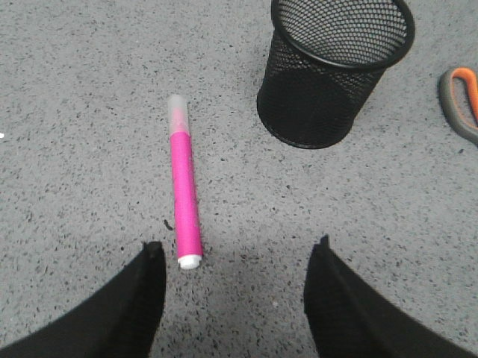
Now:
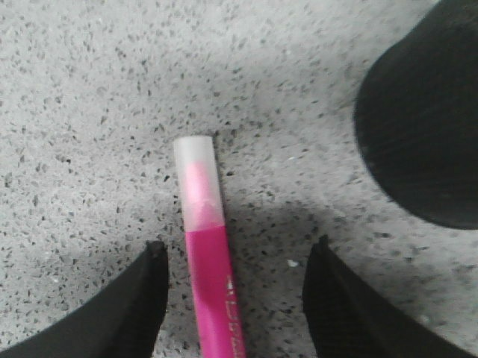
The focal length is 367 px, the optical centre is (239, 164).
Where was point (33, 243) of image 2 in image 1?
[86, 144]
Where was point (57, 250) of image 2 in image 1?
[99, 148]
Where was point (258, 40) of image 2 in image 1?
[211, 67]
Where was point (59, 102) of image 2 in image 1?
[109, 84]
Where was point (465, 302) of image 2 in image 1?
[308, 180]
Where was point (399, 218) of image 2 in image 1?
[276, 142]
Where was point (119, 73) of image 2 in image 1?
[142, 75]
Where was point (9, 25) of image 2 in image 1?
[88, 51]
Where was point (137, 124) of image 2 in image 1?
[148, 96]
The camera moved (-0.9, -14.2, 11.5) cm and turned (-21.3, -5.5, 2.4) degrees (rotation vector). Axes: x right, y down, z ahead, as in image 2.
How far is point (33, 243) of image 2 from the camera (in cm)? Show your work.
In image 1: (86, 144)
Lens distortion: small
Without the rotation = (86, 144) rotated by (21.3, 5.5, -2.4) degrees = (111, 7)
Parallax in y = 7 − 243 = -236 px
Pixels from centre = 7 − 164 = -157 px
Depth = (focal length × move down − pixels from centre × move ahead) ÷ parallax = (367 × (-14.2) − (-157) × 11.5) ÷ (-236) = (-5211.4 − (-1805.5)) ÷ (-236) = -3405.9 ÷ (-236) = 14.4 cm
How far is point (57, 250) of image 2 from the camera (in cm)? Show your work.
In image 1: (99, 148)
Lens distortion: small
Without the rotation = (99, 148) rotated by (21.3, 5.5, -2.4) degrees = (125, 11)
Parallax in y = 11 − 250 = -239 px
Pixels from centre = 11 − 164 = -153 px
Depth = (focal length × move down − pixels from centre × move ahead) ÷ parallax = (367 × (-14.2) − (-153) × 11.5) ÷ (-239) = (-5211.4 − (-1759.5)) ÷ (-239) = -3451.9 ÷ (-239) = 14.4 cm
